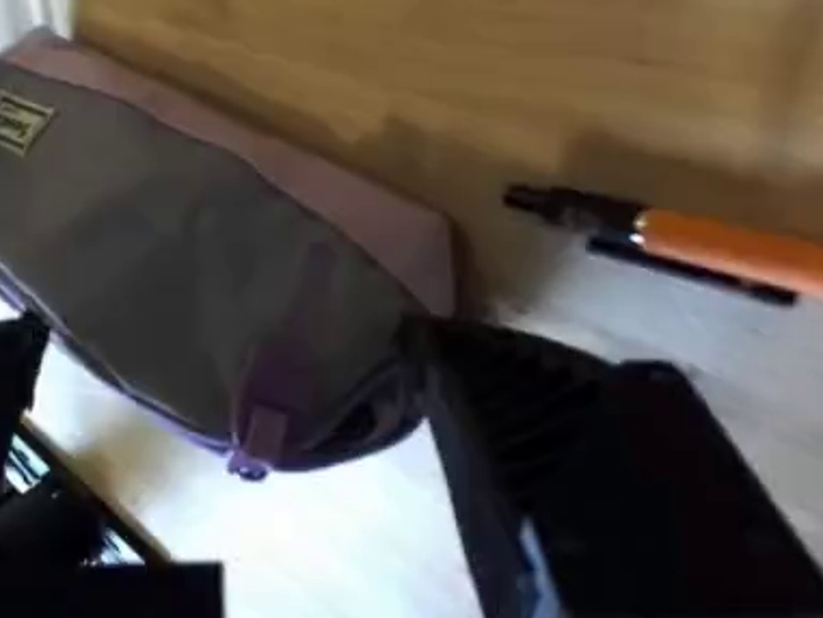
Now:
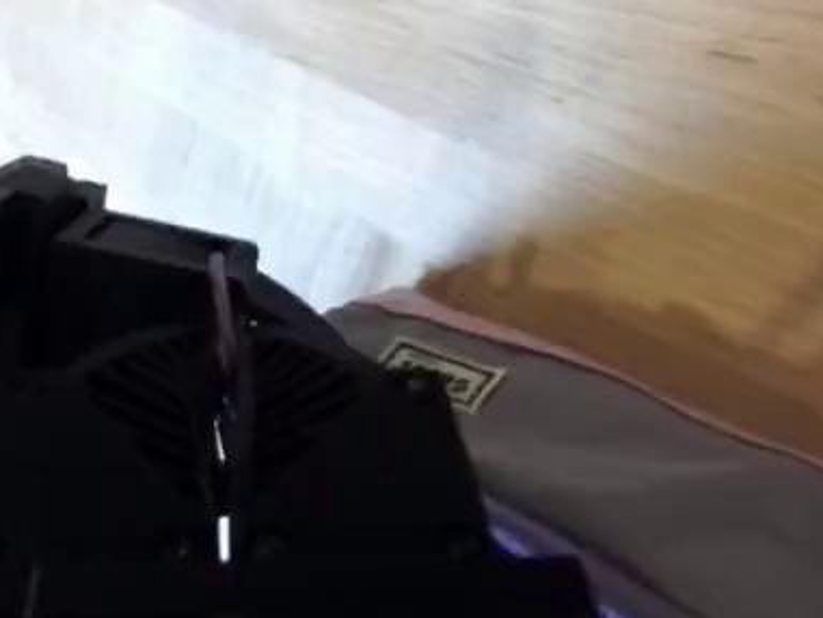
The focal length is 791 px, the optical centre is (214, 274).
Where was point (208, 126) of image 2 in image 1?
out of view
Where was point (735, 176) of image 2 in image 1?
out of view
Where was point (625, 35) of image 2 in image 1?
out of view
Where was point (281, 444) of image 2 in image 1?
on the gripper
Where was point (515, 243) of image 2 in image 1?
out of view
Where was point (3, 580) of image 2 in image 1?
on the gripper
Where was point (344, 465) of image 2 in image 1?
on the gripper
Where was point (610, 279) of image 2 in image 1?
out of view
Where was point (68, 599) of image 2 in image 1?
on the gripper
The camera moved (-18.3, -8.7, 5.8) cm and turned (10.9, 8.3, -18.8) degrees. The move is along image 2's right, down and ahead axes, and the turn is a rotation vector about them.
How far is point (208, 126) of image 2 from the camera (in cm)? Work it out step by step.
In image 1: out of view, so can't triangulate
Depth by eye ≈ 39.7 cm
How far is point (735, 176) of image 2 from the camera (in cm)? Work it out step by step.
In image 1: out of view, so can't triangulate
Depth by eye ≈ 23.8 cm
